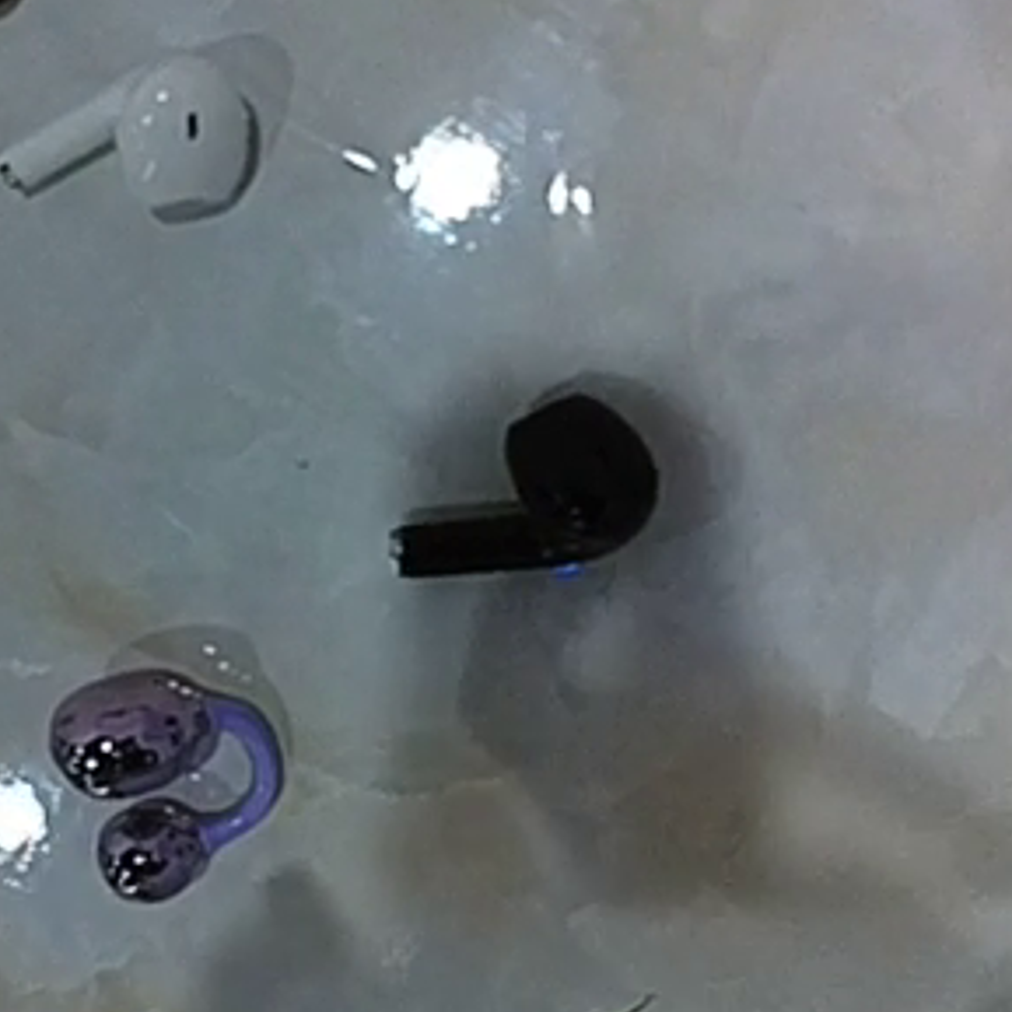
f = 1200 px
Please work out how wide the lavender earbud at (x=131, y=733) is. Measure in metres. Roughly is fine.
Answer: 0.02
